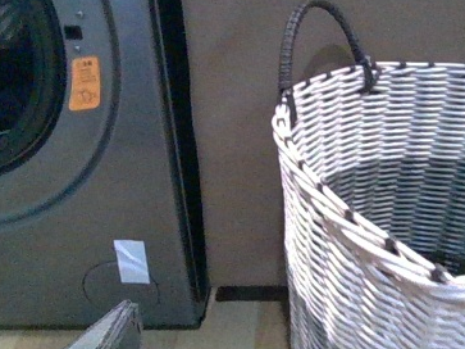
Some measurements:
How far left or right of the fingertips is the dark handle @ (x=291, y=28)? Left: 1.2 centimeters
Depth estimate for the dark handle @ (x=291, y=28), please. 48.8 centimeters
